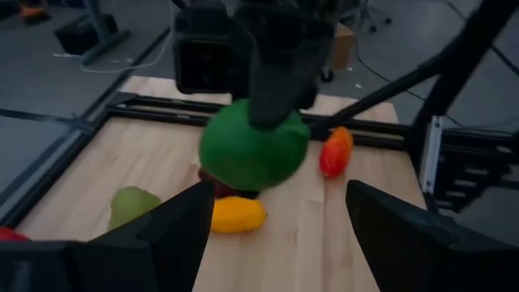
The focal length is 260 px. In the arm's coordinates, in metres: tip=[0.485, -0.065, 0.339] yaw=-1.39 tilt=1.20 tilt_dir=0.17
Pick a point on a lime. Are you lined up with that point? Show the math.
Lime: at (253, 150)
Going straight down, the gripper lands: below the image
Offset right in the image ~ -0.015 m
Offset up in the image ~ 0.026 m
Image right, in the arm's axes = (cos(yaw), sin(yaw)) = (cos(-1.39), sin(-1.39)) = (0.180, -0.984)
Image up, in the arm's axes = (-sin(yaw), cos(yaw)) = (0.984, 0.180)
Move = offset right * image right + offset up * image up = -0.015 * (0.180, -0.984) + 0.026 * (0.984, 0.180) = (0.023, 0.019) m
Target = tip + move = (0.485, -0.065) + (0.023, 0.019) = (0.508, -0.046) m
Distance to move = sqrt(0.023**2 + 0.019**2) = 0.030 m
Lined up (within 0.02 m)? 0.030 >= 0.02, so no
